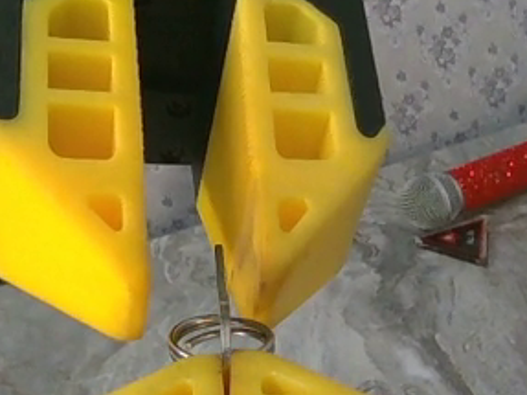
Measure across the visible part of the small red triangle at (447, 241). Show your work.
Physical span ≈ 5.5 cm
Edge pixels: (419, 241), (487, 241)
Apparent span = 487 − 419 = 68 px
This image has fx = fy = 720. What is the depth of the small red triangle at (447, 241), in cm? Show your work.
Depth = focal length × physical span / apparent span = 720 × 5.5 / 68 = 58.2 cm
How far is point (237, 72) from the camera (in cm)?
13.5
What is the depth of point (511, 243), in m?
0.588
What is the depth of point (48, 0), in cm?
12.9
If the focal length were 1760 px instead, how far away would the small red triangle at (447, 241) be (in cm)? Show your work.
Depth = focal length × physical span / apparent span = 1760 × 5.5 / 68 = 142.4 cm
